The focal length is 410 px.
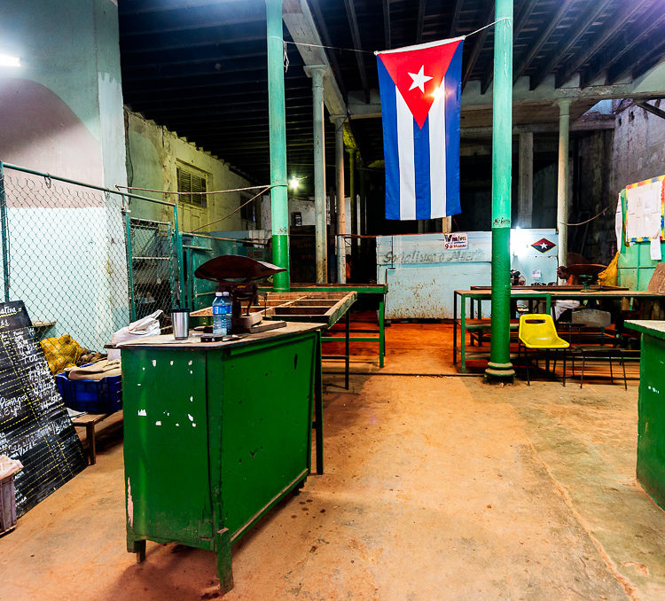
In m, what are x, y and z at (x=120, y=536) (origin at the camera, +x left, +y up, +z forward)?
(1.31, -1.46, 2.52)

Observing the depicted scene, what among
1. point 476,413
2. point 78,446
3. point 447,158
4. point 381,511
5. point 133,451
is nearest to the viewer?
point 133,451

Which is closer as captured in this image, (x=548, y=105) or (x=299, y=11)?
(x=299, y=11)

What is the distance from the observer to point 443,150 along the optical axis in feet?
17.9

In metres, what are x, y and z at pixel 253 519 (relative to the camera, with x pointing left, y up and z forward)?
(0.44, -1.23, 2.30)

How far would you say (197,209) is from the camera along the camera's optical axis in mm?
13688

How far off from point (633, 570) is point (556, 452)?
1458 mm

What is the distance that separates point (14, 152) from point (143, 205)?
4787 millimetres

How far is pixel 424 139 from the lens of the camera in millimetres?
5512

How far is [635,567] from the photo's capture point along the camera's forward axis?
217cm

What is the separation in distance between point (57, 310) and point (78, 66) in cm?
361

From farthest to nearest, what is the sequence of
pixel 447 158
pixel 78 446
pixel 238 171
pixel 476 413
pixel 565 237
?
pixel 238 171 → pixel 565 237 → pixel 447 158 → pixel 476 413 → pixel 78 446

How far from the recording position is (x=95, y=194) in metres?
6.13

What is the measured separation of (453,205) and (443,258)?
5.42m

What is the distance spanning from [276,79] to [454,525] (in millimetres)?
6159

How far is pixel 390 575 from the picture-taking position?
84.0 inches

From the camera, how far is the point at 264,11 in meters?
7.33

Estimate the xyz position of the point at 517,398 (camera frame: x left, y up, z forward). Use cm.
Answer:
(-229, -121, 507)

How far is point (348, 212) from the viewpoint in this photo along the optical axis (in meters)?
18.7

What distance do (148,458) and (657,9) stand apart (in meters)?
10.6

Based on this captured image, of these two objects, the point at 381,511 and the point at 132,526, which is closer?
the point at 132,526

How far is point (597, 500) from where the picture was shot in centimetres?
281

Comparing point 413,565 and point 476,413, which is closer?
point 413,565
